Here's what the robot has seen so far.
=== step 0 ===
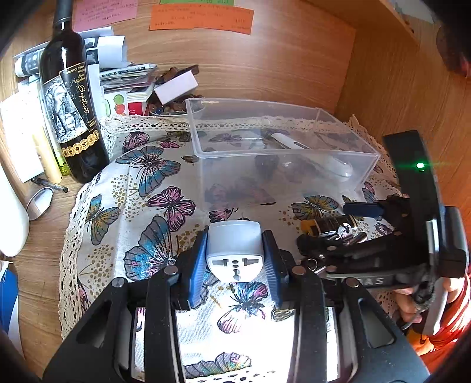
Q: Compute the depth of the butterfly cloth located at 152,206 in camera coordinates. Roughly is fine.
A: 174 millimetres.
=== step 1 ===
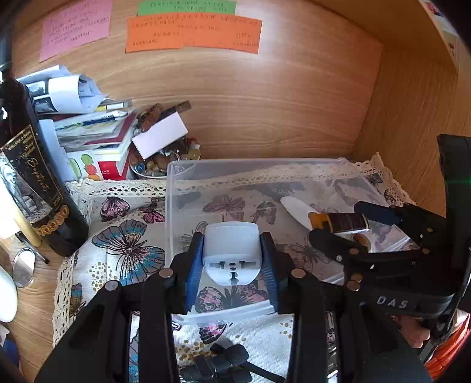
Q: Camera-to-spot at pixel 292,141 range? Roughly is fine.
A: 371 millimetres.
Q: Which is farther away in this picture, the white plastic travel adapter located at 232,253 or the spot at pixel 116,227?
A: The spot at pixel 116,227.
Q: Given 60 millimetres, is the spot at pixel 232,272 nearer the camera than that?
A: No.
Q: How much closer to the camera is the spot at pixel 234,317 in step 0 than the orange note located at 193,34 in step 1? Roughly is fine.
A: 84 millimetres.
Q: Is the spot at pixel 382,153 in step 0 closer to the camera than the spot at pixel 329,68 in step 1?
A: No.
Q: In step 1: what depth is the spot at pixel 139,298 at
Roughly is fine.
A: 63 millimetres.
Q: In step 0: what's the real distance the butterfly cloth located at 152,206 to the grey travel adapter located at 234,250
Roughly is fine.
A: 114 millimetres.
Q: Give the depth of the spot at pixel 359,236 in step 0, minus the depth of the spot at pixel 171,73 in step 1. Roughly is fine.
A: -66 millimetres.
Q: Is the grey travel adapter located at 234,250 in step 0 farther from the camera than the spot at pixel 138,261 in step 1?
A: No.
